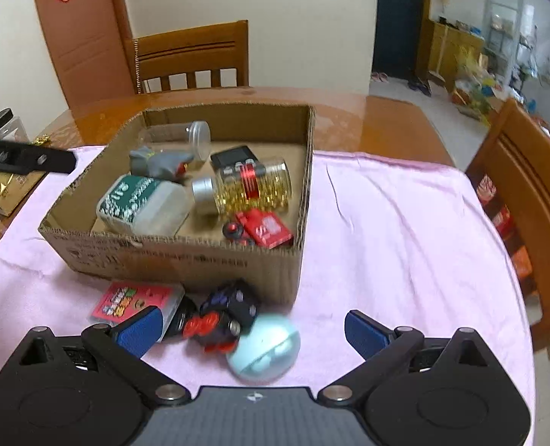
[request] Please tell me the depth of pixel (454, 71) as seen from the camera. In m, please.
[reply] 2.697 m
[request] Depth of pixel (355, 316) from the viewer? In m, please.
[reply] 0.124 m
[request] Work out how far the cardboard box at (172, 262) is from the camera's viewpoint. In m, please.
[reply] 0.209 m
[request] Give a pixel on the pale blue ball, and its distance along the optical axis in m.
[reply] (264, 349), 0.196 m
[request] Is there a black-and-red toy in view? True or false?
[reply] True
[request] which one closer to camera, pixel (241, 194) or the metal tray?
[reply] Not in view
